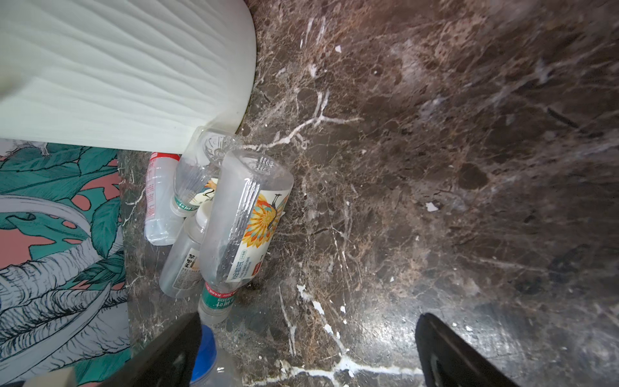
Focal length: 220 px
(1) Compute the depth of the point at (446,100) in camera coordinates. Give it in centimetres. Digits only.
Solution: 15.5
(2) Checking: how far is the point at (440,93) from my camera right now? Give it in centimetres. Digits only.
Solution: 15.7
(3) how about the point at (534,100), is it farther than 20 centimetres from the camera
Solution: No
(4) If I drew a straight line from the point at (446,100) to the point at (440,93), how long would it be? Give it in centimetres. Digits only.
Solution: 0.6
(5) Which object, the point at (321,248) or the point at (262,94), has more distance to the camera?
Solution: point at (262,94)
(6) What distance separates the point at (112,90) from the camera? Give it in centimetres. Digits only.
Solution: 18.6
